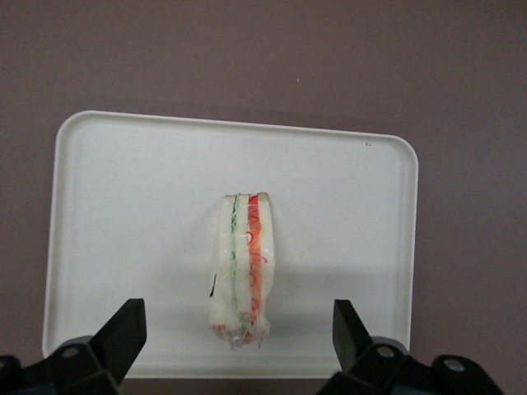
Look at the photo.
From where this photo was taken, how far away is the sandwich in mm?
That's 286 millimetres.
